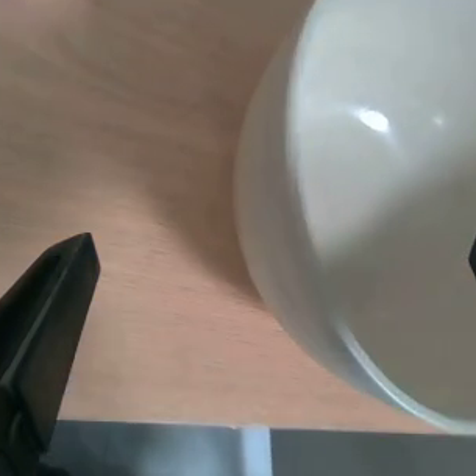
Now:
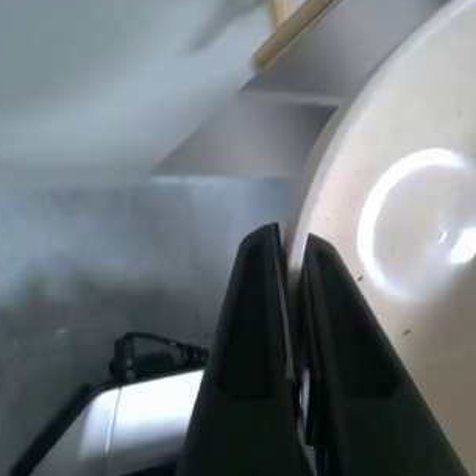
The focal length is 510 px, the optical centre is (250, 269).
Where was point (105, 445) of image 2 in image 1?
out of view
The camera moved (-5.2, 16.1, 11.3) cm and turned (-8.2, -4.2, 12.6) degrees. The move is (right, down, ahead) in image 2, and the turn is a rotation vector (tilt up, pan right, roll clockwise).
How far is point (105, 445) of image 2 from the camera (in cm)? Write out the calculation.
Match in image 1: out of view, so can't triangulate
Depth ≈ 55.8 cm
